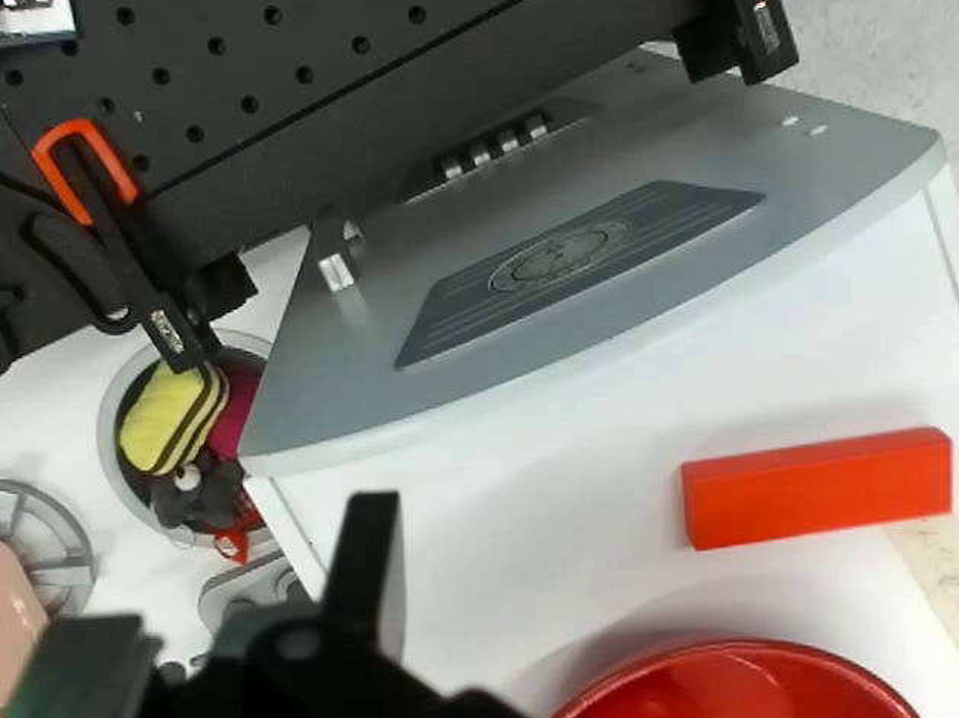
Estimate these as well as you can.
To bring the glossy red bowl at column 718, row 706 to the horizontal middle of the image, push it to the left.
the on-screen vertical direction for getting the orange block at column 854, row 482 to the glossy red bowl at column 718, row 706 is down
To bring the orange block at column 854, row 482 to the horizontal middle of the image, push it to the left.
